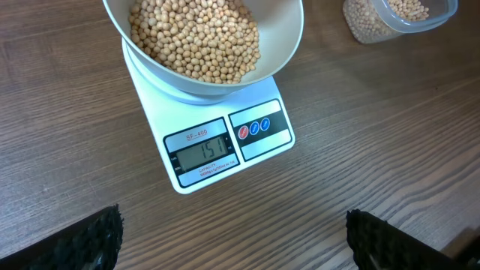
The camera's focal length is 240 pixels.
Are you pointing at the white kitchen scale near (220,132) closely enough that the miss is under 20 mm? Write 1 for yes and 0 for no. 0
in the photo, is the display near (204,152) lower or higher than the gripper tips Higher
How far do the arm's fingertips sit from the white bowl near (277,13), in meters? About 0.225 m
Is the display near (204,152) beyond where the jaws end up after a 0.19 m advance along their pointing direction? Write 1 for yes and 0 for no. 0
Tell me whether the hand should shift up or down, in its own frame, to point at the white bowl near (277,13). Up
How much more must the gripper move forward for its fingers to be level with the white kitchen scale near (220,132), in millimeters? About 167 mm
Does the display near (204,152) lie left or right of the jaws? Left
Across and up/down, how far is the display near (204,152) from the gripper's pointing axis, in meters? Left 0.038 m, then down 0.056 m
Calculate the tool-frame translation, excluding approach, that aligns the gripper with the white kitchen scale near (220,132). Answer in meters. Left 0.021 m, then down 0.040 m
